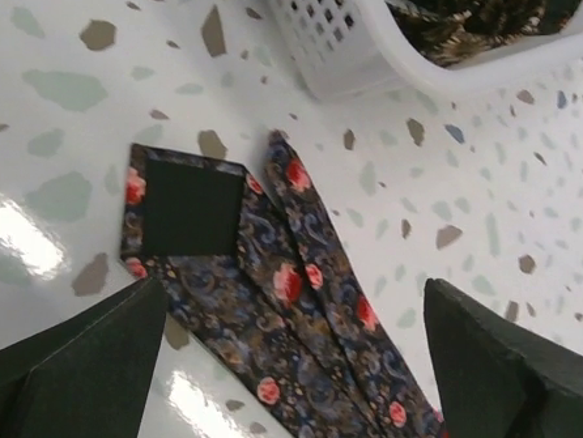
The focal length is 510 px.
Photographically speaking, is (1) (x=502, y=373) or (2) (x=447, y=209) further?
(2) (x=447, y=209)

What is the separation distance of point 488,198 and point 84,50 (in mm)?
276

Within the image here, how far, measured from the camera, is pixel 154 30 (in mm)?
266

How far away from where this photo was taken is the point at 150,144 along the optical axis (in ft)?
0.824

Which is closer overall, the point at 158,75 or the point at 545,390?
the point at 545,390

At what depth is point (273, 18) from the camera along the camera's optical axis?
0.305 metres

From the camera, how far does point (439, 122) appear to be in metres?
0.355

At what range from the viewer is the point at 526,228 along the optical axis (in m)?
0.375

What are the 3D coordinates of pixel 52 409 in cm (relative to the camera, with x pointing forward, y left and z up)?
(8.8, 4.0, -3.2)

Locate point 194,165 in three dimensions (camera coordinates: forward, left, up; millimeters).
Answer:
(256, 48, 27)

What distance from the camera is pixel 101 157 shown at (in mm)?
239

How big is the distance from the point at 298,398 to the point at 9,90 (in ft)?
0.636

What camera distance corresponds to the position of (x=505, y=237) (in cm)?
36.1

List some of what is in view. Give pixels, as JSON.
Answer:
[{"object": "white mesh plastic basket", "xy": [313, 7]}]

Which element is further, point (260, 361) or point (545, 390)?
point (260, 361)

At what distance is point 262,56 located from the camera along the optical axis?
11.59 inches

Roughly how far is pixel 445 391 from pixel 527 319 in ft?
0.863

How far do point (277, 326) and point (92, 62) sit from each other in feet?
0.513
